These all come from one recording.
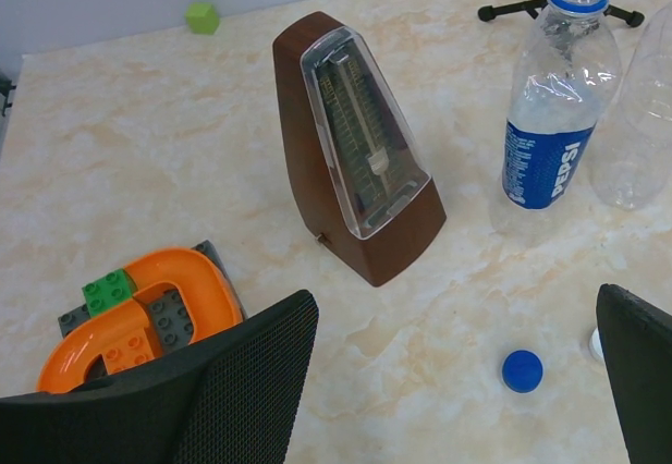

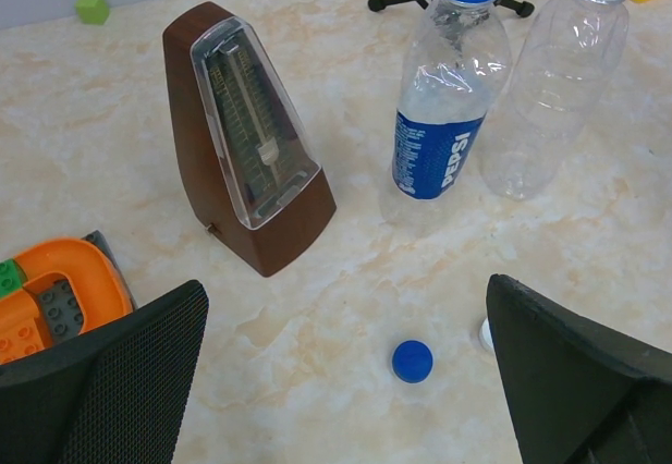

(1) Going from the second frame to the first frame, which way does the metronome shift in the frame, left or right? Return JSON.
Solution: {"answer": "right"}
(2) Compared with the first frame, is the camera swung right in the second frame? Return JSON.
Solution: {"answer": "yes"}
